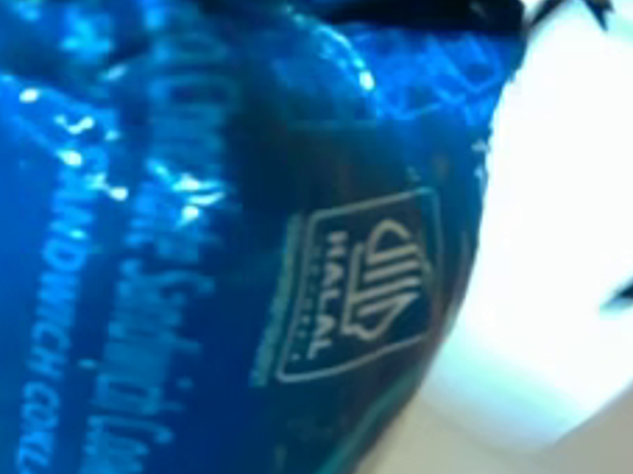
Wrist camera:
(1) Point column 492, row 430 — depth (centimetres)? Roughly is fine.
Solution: It's roughly 33cm from the lens.
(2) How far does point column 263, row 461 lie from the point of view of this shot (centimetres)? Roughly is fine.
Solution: It's about 6cm away.
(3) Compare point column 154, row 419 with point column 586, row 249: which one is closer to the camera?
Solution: That's point column 154, row 419.
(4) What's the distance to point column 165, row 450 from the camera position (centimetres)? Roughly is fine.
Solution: 6cm.
